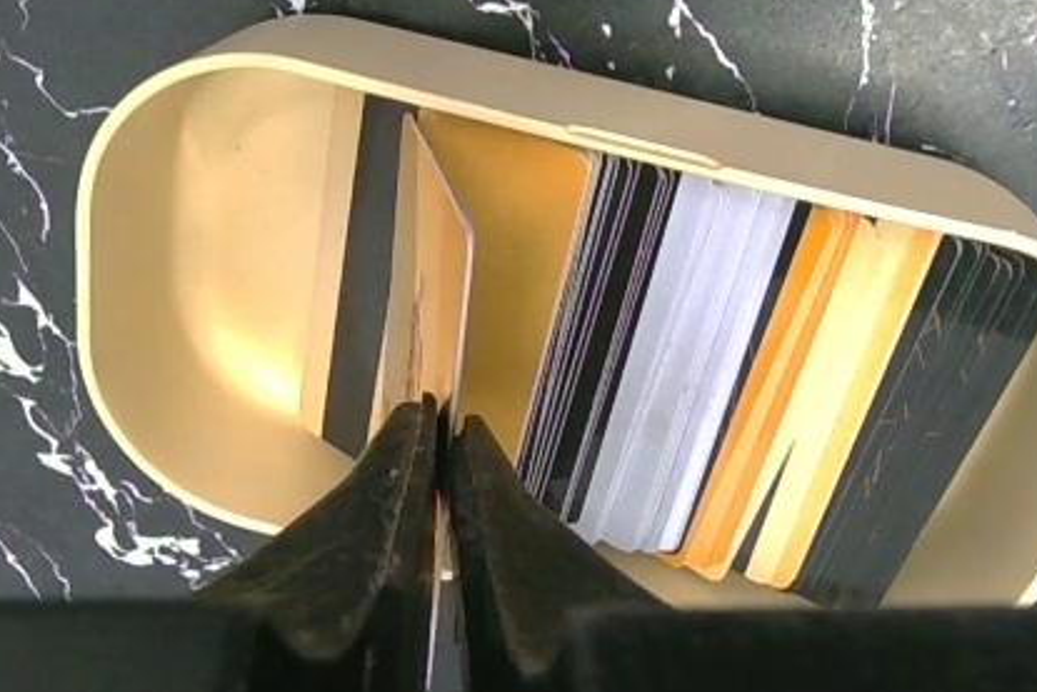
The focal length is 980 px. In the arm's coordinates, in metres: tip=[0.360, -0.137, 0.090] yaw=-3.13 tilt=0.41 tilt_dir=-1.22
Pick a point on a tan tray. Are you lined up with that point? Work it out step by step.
Tan tray: at (203, 183)
Spot straight below the gripper: (483, 276)
Error right in the picture ≈ -0.063 m
Error up in the picture ≈ 0.009 m
Picture right, in the arm's axes = (cos(yaw), sin(yaw)) = (cos(-3.13), sin(-3.13)) = (-1.000, -0.012)
Picture up, in the arm's axes = (-sin(yaw), cos(yaw)) = (0.012, -1.000)
Move = error right × picture right + error up × picture up = -0.063 × (-1.000, -0.012) + 0.009 × (0.012, -1.000) = (0.063, -0.008) m
Target = tip + move = (0.360, -0.137) + (0.063, -0.008) = (0.423, -0.145) m
Distance to move = √(0.063² + (-0.008)²) = 0.064 m
Lined up (within 0.02 m)? 0.064 ≥ 0.02, so no
